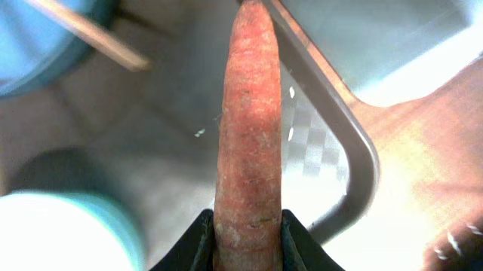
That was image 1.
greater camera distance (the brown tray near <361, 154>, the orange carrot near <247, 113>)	the brown tray
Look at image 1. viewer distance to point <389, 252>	18.1 cm
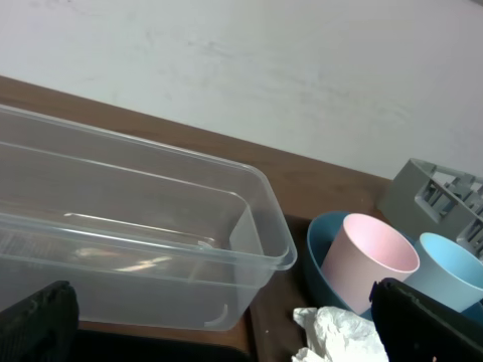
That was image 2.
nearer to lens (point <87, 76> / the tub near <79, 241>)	the tub near <79, 241>
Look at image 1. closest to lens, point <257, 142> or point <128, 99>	point <257, 142>
